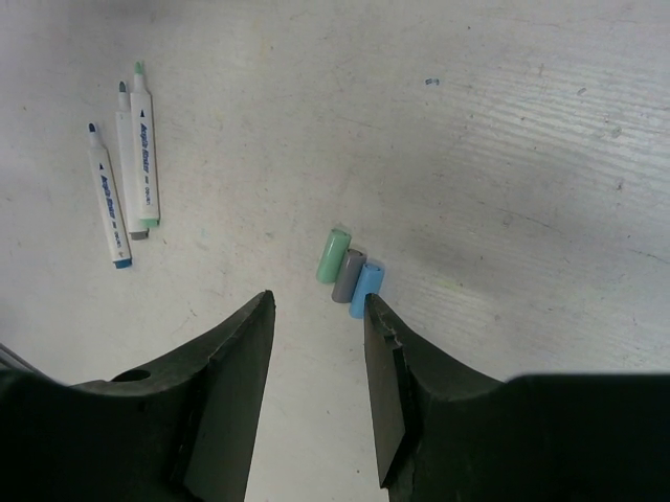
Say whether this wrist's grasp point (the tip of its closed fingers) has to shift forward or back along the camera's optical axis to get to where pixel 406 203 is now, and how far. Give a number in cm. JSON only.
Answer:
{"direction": "forward", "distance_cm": 6.8}

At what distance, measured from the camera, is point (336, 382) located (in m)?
0.26

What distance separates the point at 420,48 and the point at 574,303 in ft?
0.47

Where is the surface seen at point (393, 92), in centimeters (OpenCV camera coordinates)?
(2.9, -8.4, 20.9)

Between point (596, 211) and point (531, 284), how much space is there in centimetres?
4.3

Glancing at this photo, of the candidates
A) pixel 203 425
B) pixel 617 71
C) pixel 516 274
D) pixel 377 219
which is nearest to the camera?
pixel 203 425

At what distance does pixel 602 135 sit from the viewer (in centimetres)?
17.3

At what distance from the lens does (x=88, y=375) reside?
0.39 meters

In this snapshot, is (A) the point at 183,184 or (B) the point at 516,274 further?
(A) the point at 183,184

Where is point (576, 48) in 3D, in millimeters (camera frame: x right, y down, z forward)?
(102, -88, 171)

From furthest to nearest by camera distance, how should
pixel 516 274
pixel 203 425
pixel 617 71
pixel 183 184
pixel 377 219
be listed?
pixel 183 184, pixel 377 219, pixel 516 274, pixel 617 71, pixel 203 425

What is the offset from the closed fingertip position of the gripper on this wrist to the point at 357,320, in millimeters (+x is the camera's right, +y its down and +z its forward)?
(19, 21, 95)

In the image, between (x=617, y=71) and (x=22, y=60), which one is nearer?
(x=617, y=71)

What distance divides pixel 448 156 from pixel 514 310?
8.3cm

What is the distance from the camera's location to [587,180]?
179 mm

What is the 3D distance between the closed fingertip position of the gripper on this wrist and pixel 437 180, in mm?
99

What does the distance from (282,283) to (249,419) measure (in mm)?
156

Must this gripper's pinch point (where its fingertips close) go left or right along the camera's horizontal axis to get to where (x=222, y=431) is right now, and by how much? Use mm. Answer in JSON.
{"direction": "left", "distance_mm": 17}

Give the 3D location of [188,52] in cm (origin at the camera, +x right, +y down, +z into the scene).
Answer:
(-9.4, -13.1, 26.1)

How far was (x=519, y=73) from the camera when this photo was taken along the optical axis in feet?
0.60

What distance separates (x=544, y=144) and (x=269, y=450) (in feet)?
0.87

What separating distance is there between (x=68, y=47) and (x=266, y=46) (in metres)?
0.18

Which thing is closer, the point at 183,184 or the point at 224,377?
the point at 224,377

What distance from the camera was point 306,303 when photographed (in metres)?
0.26

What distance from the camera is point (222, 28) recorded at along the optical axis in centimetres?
24.6

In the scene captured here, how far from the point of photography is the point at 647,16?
0.16 meters

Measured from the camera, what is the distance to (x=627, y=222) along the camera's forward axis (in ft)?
0.57
